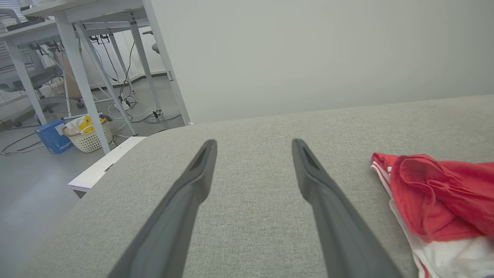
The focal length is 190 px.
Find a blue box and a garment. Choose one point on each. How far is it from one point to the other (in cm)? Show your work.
Blue box: pixel (57, 142), depth ~ 130.1 cm
Garment: pixel (441, 189), depth ~ 17.9 cm
Gap in the image plane ~ 156.1 cm
Depth gap = 130.1 - 17.9 = 112.2 cm
Distance = sqrt(gap in the image plane**2 + depth gap**2) = sqrt(156.1**2 + 112.2**2) = 192.2 cm
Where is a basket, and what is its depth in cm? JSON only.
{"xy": [86, 142], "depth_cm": 124.6}
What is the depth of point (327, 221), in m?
0.065
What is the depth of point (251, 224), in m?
0.223
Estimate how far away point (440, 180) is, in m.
0.188
